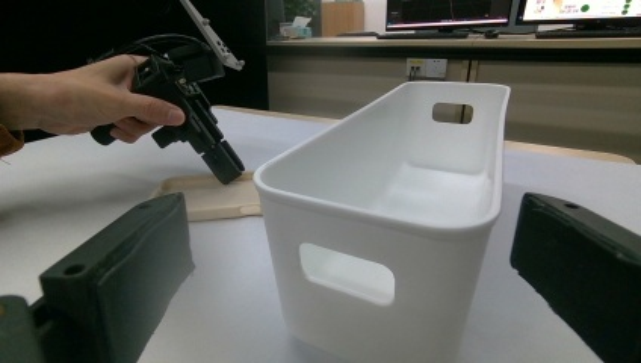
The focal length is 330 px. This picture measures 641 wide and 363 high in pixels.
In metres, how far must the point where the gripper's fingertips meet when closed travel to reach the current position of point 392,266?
0.032

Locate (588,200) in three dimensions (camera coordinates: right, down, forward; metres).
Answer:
(0.251, 0.019, 0.304)

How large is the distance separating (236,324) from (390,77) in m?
1.508

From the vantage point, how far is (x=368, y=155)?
0.887 feet

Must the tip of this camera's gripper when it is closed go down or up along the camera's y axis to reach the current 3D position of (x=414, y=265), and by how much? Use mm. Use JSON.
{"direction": "down", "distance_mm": 23}

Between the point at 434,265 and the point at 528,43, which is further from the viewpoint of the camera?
the point at 528,43

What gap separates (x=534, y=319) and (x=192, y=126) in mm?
309

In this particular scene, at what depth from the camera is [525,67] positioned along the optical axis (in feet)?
4.210

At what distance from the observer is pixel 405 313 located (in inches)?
5.08

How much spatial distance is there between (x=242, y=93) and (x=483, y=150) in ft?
4.610

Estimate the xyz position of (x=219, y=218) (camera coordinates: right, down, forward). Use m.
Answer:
(-0.089, 0.034, 0.293)

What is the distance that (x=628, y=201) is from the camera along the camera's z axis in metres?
0.299

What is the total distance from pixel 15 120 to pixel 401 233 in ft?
1.110

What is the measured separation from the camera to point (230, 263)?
0.778 ft

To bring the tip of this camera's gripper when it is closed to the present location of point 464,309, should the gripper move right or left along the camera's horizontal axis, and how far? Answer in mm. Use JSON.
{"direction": "right", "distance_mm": 46}

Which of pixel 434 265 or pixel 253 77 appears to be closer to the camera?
pixel 434 265

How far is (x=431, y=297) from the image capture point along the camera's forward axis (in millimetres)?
119

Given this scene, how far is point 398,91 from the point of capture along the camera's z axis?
31.6 cm

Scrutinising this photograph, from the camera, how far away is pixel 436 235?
0.106m

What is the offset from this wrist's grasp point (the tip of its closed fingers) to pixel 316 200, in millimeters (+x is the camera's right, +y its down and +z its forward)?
(-10, 1, 11)

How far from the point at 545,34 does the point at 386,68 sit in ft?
2.169

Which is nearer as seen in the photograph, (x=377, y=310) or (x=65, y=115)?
(x=377, y=310)

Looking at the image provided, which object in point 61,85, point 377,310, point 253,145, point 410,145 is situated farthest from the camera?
point 253,145

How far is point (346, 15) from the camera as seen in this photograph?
4507 mm

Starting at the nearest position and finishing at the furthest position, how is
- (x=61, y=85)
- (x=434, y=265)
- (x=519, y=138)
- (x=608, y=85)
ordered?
(x=434, y=265) < (x=61, y=85) < (x=608, y=85) < (x=519, y=138)

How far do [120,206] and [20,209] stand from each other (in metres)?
0.102

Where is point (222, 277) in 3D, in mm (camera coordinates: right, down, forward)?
(-66, 66, 225)
